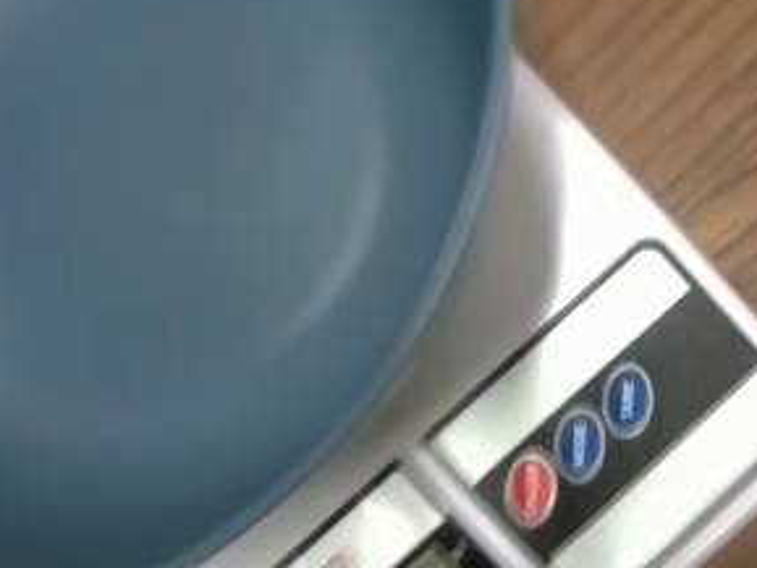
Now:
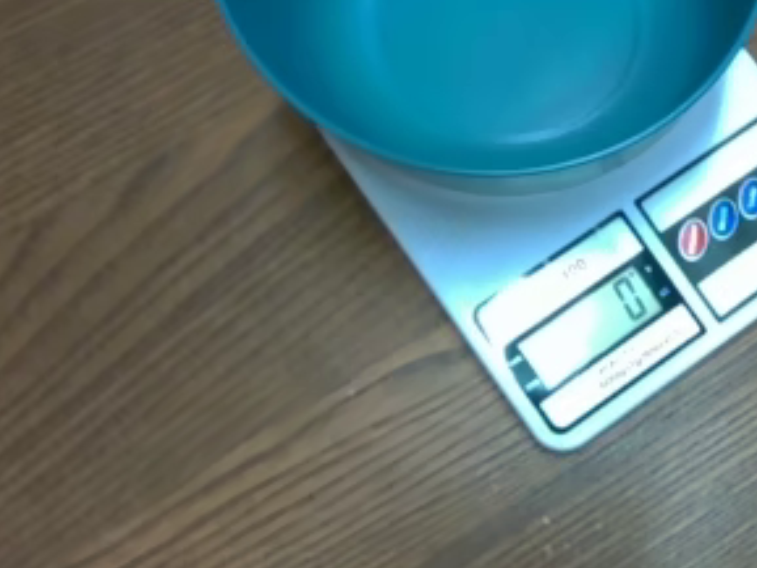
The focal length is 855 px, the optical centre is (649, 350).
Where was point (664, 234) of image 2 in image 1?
[478, 487]
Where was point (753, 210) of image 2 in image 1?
[630, 421]
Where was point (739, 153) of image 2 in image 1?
[597, 325]
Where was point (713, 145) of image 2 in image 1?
[550, 318]
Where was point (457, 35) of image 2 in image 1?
[60, 198]
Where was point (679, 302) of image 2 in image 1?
out of view
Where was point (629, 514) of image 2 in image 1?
out of view
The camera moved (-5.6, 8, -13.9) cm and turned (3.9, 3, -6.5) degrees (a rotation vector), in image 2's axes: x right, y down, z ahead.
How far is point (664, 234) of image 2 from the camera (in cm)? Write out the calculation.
Match in image 1: (478, 487)
Lens distortion: small
Corrected for the turn = (478, 487) rotated by (-3.9, -3, 6.5) degrees = (410, 526)
Parallax in y = 526 − 234 = 292 px
Pixels from centre = 526 − 350 = 176 px
Depth = (focal length × move down − pixels from centre × move ahead) ÷ parallax = (855 × 8 − 176 × (-13.9)) ÷ 292 = (6840 − (-2446.4)) ÷ 292 = 9286.4 ÷ 292 = 31.8 cm
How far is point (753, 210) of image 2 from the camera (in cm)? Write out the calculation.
Match in image 1: (630, 421)
Lens distortion: small
Corrected for the turn = (630, 421) rotated by (-3.9, -3, 6.5) degrees = (574, 475)
Parallax in y = 475 − 210 = 265 px
Pixels from centre = 475 − 350 = 125 px
Depth = (focal length × move down − pixels from centre × move ahead) ÷ parallax = (855 × 8 − 125 × (-13.9)) ÷ 265 = (6840 − (-1737.5)) ÷ 265 = 8577.5 ÷ 265 = 32.4 cm
